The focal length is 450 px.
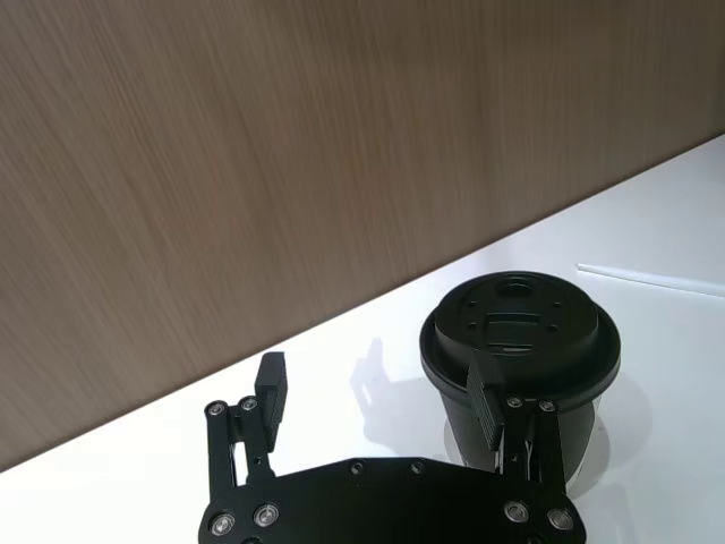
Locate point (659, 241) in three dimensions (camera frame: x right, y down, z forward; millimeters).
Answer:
(280, -30, 415)

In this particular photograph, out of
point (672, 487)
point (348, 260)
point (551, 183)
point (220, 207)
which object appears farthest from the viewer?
point (551, 183)

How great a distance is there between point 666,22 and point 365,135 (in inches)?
14.63

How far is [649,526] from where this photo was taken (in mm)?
211

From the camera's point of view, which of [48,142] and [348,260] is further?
[348,260]

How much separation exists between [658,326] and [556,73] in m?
0.26

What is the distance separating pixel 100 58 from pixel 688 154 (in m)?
0.67

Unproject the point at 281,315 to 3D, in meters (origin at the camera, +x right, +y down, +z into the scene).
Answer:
(-0.071, 0.037, 0.396)

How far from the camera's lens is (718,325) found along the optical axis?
0.31 meters

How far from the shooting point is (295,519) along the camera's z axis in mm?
104

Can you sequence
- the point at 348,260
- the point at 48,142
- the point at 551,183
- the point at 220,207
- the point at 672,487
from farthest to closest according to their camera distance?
the point at 551,183 → the point at 348,260 → the point at 220,207 → the point at 48,142 → the point at 672,487

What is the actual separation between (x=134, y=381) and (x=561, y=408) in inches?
12.67

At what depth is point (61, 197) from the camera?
0.942 feet

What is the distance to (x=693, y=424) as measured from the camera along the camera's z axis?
0.25m

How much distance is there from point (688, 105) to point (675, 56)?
0.08m

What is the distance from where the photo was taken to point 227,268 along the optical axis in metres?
0.36

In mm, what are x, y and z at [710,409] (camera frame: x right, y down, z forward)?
(204, 79, 258)

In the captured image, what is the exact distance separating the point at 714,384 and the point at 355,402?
0.749 feet

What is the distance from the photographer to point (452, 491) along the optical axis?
10.9 cm

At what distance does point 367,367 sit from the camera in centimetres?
34.9

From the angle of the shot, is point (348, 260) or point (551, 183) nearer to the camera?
point (348, 260)

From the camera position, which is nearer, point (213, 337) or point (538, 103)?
point (213, 337)

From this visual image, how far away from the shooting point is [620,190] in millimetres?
519
